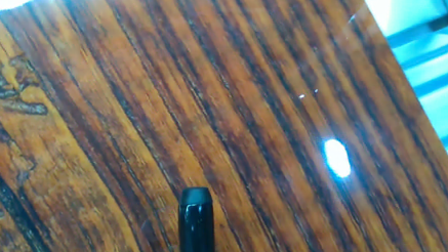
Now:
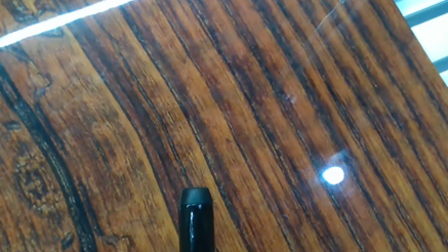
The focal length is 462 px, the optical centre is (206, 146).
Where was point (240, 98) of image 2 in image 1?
[235, 180]
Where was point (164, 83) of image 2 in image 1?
[155, 164]
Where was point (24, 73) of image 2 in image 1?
[6, 155]
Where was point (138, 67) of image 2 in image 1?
[128, 146]
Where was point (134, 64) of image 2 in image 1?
[123, 143]
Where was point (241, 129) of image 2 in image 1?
[235, 213]
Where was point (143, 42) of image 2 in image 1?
[132, 119]
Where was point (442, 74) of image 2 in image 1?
out of view
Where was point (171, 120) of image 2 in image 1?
[162, 204]
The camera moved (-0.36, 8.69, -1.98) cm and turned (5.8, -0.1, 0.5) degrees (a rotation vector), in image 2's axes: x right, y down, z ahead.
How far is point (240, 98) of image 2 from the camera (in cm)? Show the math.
Match in image 1: (235, 180)
Lens distortion: small
Corrected for the turn = (235, 180) rotated by (-5.8, 0.1, -0.5) degrees = (237, 227)
Parallax in y = 227 - 98 = 129 px
Pixels from centre = 227 - 146 = 81 px
Depth = (focal length * move down - pixels from centre * move ahead) / parallax = (462 * 8.69 - 81 * (-1.98)) / 129 = (4014.78 - (-160.38)) / 129 = 4175.16 / 129 = 32.4 cm
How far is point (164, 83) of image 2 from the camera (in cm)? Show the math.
Match in image 1: (155, 164)
Lens distortion: small
Corrected for the turn = (155, 164) rotated by (-5.8, 0.1, -0.5) degrees = (156, 212)
Parallax in y = 212 - 83 = 129 px
Pixels from centre = 212 - 146 = 66 px
Depth = (focal length * move down - pixels from centre * move ahead) / parallax = (462 * 8.69 - 66 * (-1.98)) / 129 = (4014.78 - (-130.68)) / 129 = 4145.46 / 129 = 32.1 cm
